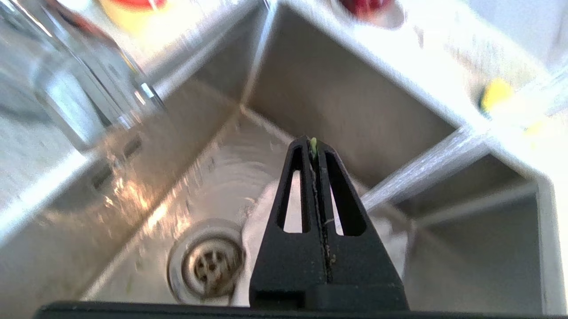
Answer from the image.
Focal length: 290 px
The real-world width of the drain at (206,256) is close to 4 in.
